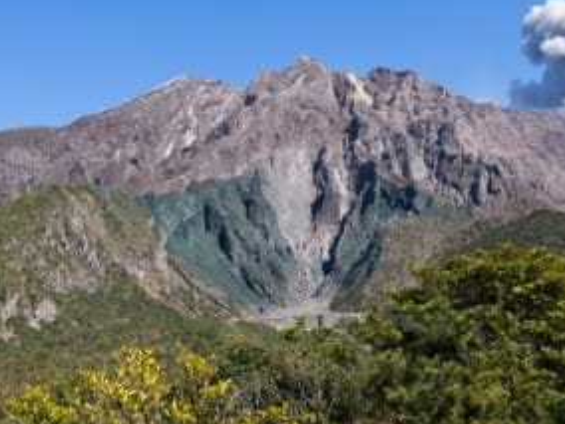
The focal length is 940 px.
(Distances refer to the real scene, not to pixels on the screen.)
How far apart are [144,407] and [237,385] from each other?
8.77 m

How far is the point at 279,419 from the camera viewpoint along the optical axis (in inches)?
210

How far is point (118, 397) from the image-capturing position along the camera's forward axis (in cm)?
526

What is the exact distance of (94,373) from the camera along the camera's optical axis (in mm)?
5217

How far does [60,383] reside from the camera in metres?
14.9

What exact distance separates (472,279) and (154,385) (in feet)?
50.7

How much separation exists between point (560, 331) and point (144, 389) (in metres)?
11.8

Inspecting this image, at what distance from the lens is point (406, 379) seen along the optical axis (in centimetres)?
1182

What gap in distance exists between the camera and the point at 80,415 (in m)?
5.44

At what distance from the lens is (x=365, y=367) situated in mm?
12980

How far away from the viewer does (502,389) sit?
1051 centimetres

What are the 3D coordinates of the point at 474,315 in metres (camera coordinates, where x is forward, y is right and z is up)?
(14.07, 2.81, -1.55)

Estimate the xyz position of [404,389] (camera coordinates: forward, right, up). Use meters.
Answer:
(11.31, 1.45, -2.14)

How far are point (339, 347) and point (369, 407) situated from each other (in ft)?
5.70

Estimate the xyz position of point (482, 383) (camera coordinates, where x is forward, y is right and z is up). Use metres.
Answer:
(10.72, 2.24, -1.94)

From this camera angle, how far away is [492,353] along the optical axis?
11.8 m

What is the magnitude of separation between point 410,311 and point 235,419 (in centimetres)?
952
